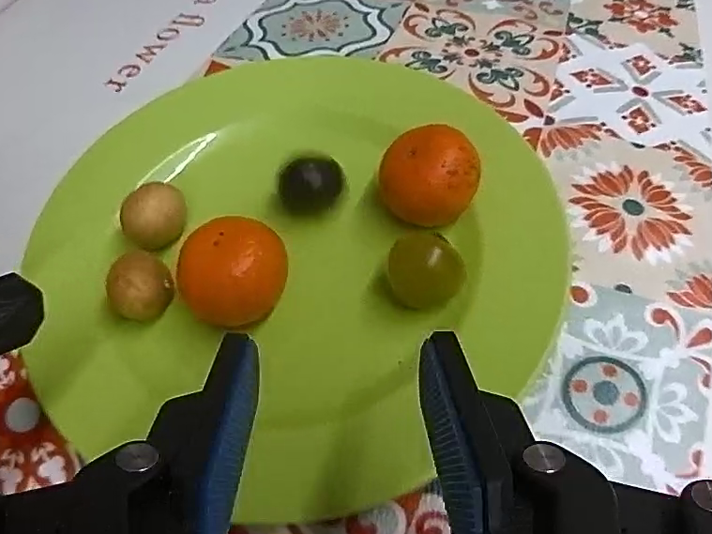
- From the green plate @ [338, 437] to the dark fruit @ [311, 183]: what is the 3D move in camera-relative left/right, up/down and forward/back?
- Left 0.4 in, up 3.1 in, forward 2.4 in
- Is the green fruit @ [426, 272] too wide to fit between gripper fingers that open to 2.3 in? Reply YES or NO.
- NO
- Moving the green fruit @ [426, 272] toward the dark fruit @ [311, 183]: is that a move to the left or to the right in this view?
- Left
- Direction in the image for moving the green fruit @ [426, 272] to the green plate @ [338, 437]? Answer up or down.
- Down
